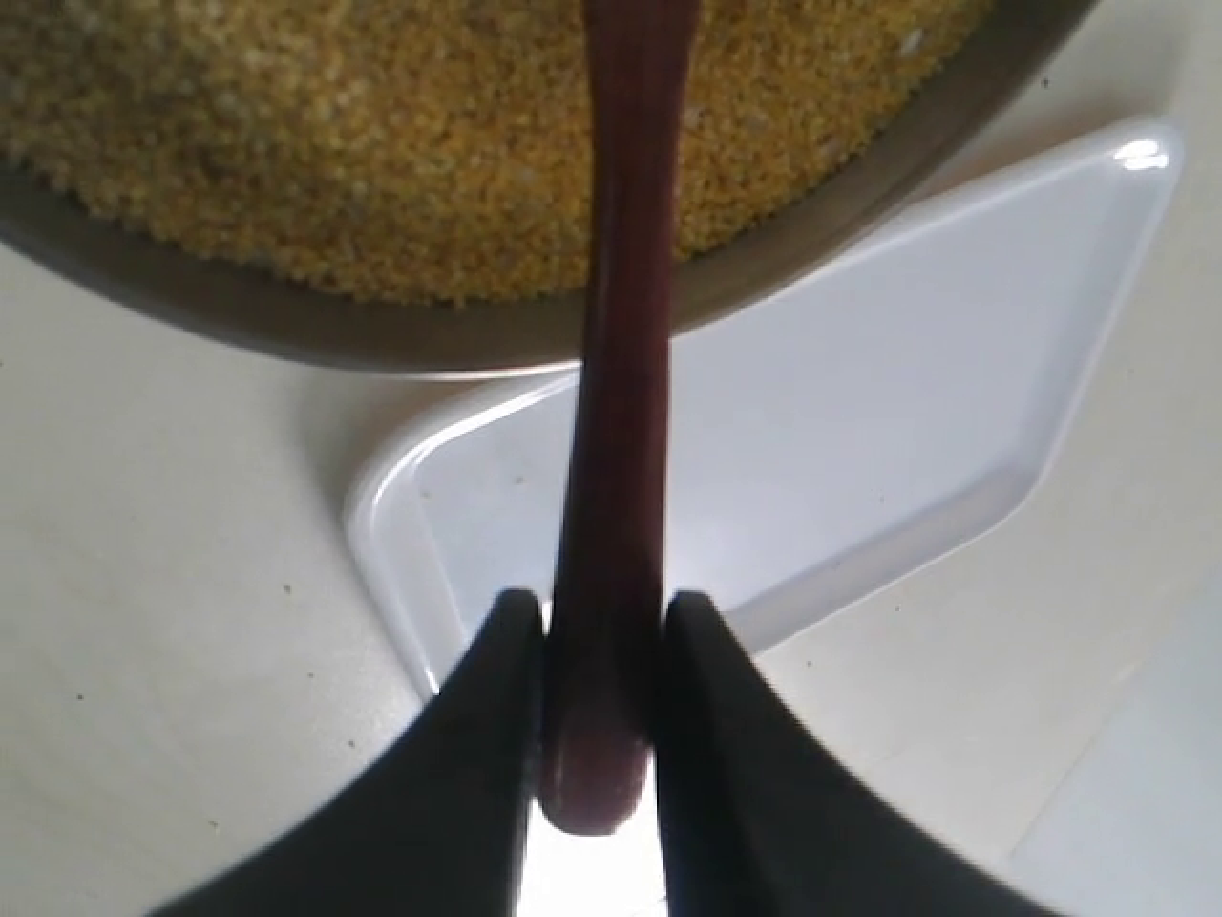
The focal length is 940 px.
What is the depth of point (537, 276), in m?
0.12
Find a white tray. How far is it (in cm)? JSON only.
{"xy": [871, 415], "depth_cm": 31.2}
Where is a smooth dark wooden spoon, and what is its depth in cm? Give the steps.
Location: (600, 660)
Endpoints: (577, 413), (666, 419)
Size in the image = √((666 − 577)² + (419 − 413)²) = 89 px
True size ≈ 1.0 cm
Distance = focal length × true size / size in the image = 940 × 1.0 / 89 = 10.6 cm
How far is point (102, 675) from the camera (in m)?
0.22
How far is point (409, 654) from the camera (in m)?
0.27
